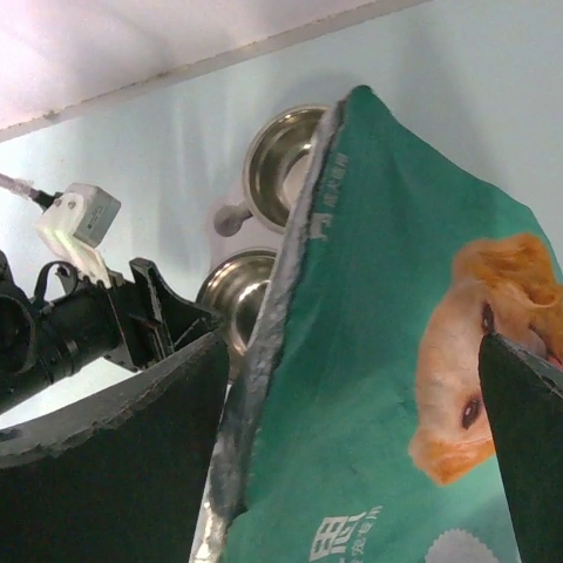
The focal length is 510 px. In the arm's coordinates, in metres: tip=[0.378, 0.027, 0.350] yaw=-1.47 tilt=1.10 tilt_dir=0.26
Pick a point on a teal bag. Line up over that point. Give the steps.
Teal bag: at (416, 252)
Where the gripper would land: (367, 346)
Error right in the image ≈ 0.015 m
Error up in the image ≈ 0.035 m
Image right, in the arm's axes = (cos(yaw), sin(yaw)) = (cos(-1.47), sin(-1.47)) = (0.101, -0.995)
Image up, in the arm's axes = (-sin(yaw), cos(yaw)) = (0.995, 0.101)
Move = error right × image right + error up × image up = 0.015 × (0.101, -0.995) + 0.035 × (0.995, 0.101) = (0.036, -0.011) m
Goal = tip + move = (0.378, 0.027) + (0.036, -0.011) = (0.414, 0.016) m
Length of the move = √(0.036² + (-0.011)²) = 0.038 m
Lined up already (within 0.02 m)? 0.038 ≥ 0.02, so no
